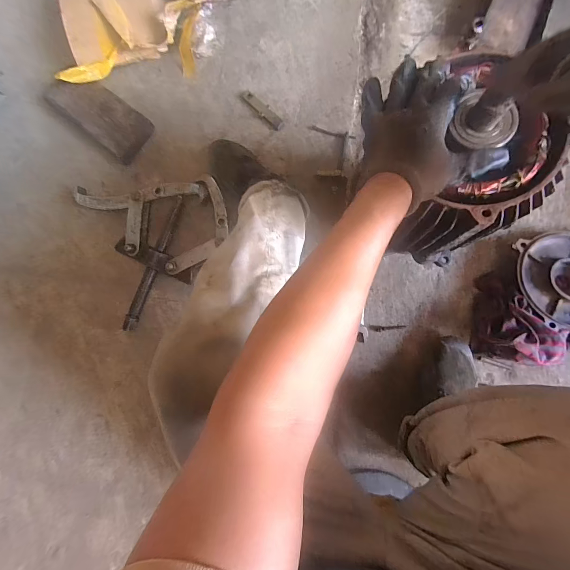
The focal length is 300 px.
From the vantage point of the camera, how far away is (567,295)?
0.544 m

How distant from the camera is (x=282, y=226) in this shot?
0.554m

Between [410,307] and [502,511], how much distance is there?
1.432 ft

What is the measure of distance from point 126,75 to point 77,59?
0.103 m

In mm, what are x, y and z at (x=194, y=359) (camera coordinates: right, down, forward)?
(-96, 79, 315)

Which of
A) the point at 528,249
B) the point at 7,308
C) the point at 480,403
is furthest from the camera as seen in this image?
the point at 7,308

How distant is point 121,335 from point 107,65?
0.659 m

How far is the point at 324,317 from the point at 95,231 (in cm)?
73.4

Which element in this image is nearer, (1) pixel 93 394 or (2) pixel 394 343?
(2) pixel 394 343

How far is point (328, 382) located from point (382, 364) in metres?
0.421

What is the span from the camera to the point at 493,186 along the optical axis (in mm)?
327

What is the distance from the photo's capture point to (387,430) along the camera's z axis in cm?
60.4

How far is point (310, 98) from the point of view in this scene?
27.19 inches

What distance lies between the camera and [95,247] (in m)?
0.742

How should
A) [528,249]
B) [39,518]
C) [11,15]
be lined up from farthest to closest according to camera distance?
[11,15] → [39,518] → [528,249]

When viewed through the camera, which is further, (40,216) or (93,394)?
(40,216)

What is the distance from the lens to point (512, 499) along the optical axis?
19.9cm

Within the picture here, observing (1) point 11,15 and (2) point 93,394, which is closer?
(2) point 93,394

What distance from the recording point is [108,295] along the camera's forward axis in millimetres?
714

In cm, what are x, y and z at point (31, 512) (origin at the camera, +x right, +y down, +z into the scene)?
(-59.8, 53.5, 70.0)

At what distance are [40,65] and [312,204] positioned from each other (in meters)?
0.851

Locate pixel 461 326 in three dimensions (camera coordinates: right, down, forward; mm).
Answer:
(352, 82, 595)

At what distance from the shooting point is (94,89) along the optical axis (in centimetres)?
72.1
